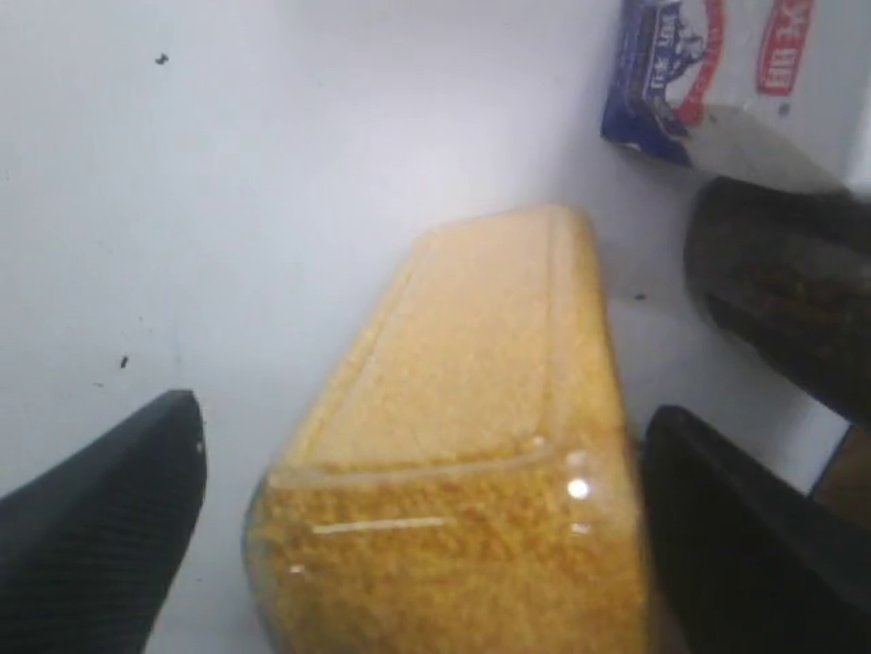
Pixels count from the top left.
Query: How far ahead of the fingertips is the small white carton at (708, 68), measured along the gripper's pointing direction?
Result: 5.1 cm
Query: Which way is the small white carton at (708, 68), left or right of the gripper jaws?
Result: right
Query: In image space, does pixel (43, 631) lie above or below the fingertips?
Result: below
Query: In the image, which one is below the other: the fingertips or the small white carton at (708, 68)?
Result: the fingertips
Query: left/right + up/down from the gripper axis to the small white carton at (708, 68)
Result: right 6.0 cm; up 6.7 cm
